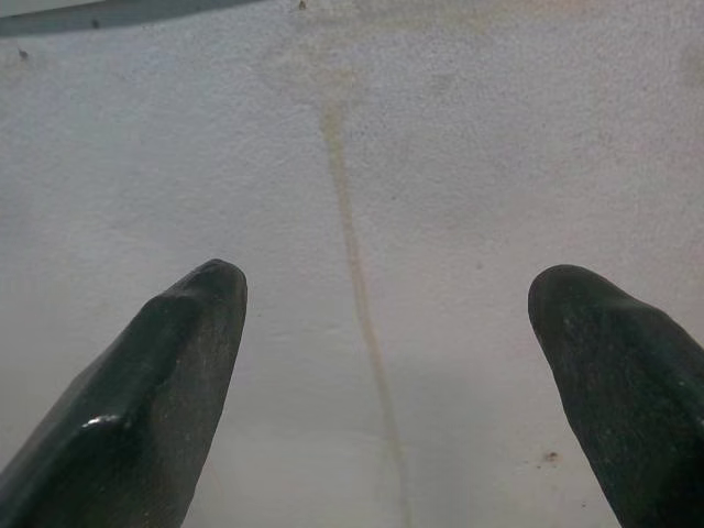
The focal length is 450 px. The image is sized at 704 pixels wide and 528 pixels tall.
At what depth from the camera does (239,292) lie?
95 mm

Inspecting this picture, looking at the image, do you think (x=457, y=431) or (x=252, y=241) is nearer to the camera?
(x=252, y=241)

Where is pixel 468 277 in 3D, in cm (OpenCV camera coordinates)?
(7.2, 1.2, 27.6)

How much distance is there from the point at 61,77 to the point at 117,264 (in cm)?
12.4

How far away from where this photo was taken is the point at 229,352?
88 mm

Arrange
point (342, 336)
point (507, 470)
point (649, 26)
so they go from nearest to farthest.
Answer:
point (649, 26) → point (342, 336) → point (507, 470)

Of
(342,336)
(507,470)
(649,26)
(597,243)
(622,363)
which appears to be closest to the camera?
(622,363)

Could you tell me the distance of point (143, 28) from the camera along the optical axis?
0.226 meters

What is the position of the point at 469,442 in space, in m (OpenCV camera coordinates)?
(0.094, 0.148, 0.357)

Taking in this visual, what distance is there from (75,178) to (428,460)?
1.118 ft

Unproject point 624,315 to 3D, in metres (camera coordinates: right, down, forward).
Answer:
(0.045, 0.009, 0.073)

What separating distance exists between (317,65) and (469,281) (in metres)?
0.153

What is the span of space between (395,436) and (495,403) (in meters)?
0.089

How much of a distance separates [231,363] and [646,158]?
0.231 metres

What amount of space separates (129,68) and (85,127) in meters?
0.050

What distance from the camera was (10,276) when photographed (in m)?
0.338

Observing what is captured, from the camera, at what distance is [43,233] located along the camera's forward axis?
0.309 m

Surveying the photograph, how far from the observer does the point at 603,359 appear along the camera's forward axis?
0.074m

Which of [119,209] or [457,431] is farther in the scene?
[457,431]

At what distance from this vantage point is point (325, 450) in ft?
1.287

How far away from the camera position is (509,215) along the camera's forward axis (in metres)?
0.250

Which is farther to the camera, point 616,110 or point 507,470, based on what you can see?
point 507,470

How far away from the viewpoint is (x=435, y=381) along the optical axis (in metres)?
0.328
